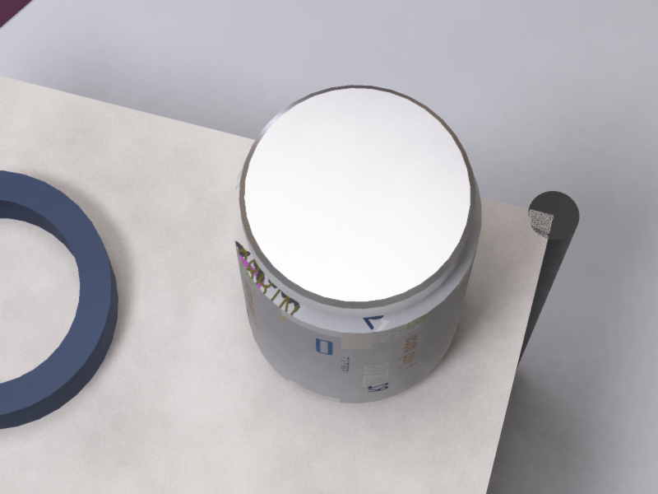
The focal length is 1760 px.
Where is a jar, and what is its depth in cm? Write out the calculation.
Location: (355, 241)
Opposite edges: (232, 213), (470, 272)
Apparent size = √((470 - 232)² + (272 - 213)²) = 245 px
Actual size ≈ 8.3 cm
Distance from the camera = focal length × actual size / apparent size = 1760 × 8.3 / 245 = 59.6 cm
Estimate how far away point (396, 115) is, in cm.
59.1
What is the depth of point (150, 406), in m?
0.70
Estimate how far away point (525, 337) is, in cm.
87.6
